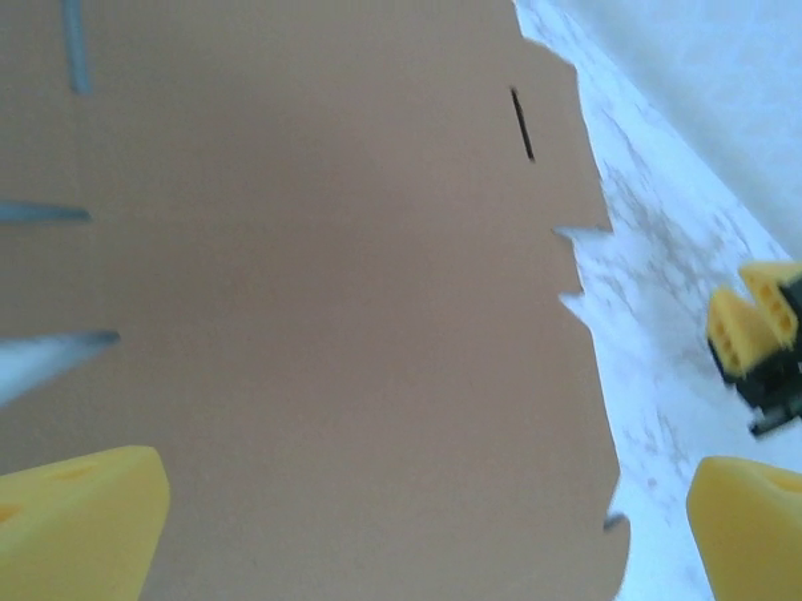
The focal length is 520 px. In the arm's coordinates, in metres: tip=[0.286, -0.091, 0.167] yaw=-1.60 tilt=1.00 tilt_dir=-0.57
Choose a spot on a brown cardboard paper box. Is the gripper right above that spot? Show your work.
Brown cardboard paper box: at (353, 366)
Where the gripper would land: (193, 472)
Error right in the picture ≈ 0.072 m
Error up in the picture ≈ 0.054 m
Picture right, in the arm's axes = (cos(yaw), sin(yaw)) = (cos(-1.60), sin(-1.60)) = (-0.029, -1.000)
Picture up, in the arm's axes = (-sin(yaw), cos(yaw)) = (1.000, -0.029)
Move = error right · picture right + error up · picture up = 0.072 · (-0.029, -1.000) + 0.054 · (1.000, -0.029) = (0.052, -0.074) m
Target = tip + move = (0.286, -0.091) + (0.052, -0.074) = (0.338, -0.165) m
Length of the move = √(0.052² + (-0.074)²) = 0.090 m
Lined up (within 0.02 m)? 0.090 ≥ 0.02, so no
